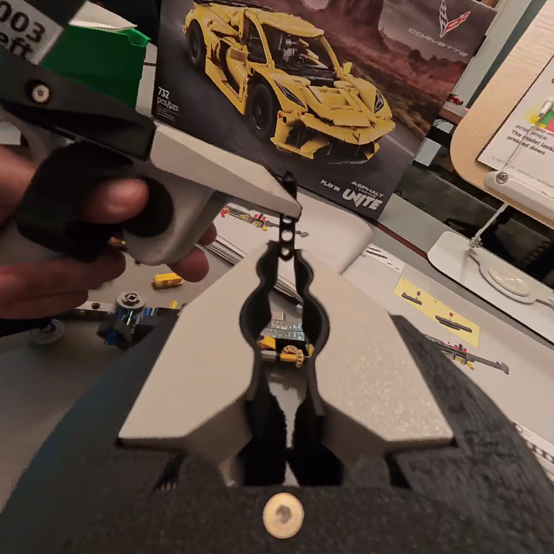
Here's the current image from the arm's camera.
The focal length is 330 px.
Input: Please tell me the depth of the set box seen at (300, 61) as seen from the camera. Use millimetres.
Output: 428 mm
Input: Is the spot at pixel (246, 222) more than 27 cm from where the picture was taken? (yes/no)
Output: yes
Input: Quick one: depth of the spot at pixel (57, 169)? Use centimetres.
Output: 13 cm
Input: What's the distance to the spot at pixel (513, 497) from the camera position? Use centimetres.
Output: 5 cm
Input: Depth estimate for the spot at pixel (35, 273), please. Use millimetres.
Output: 153 mm
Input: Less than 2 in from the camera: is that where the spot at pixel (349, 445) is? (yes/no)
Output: no
